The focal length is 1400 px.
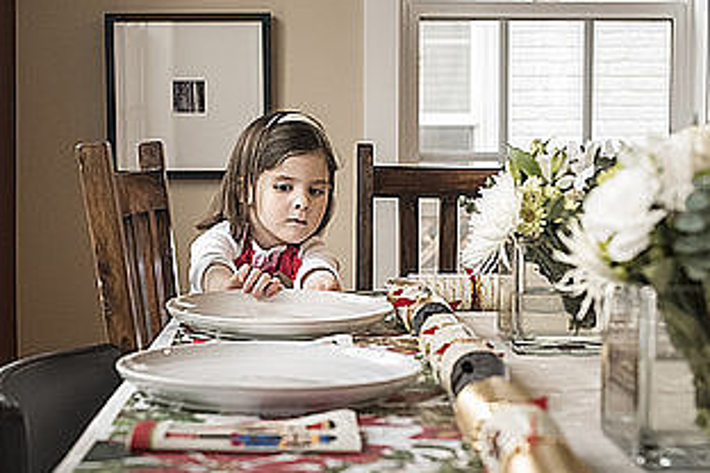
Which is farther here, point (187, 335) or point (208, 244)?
point (208, 244)

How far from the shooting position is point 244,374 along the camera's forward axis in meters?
1.44

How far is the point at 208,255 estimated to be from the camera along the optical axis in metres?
2.54

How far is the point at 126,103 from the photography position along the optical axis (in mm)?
3635

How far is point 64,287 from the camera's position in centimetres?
368

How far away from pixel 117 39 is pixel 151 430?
8.54 feet

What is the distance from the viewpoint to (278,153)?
2.62m

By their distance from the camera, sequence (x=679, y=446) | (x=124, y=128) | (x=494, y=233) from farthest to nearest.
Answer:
(x=124, y=128)
(x=494, y=233)
(x=679, y=446)

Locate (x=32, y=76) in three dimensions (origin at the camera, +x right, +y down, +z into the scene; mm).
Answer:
(-849, -423, 3642)

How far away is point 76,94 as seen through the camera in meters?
3.65

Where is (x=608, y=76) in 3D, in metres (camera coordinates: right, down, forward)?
(0.69, -0.44, 3.82)

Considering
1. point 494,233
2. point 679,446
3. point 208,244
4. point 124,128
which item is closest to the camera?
point 679,446

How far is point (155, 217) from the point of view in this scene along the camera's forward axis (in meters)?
2.46

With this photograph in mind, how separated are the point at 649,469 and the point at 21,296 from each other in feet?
9.33

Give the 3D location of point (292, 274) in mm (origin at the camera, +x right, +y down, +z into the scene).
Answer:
(-117, 70, 2616)

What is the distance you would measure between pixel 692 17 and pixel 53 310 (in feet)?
6.19

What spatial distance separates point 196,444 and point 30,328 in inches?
104

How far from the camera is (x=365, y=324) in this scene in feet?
5.90

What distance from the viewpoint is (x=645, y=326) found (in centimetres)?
106

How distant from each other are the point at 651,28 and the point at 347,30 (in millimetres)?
839

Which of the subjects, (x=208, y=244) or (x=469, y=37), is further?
(x=469, y=37)

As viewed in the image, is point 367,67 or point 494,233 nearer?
point 494,233

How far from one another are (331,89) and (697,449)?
270 centimetres
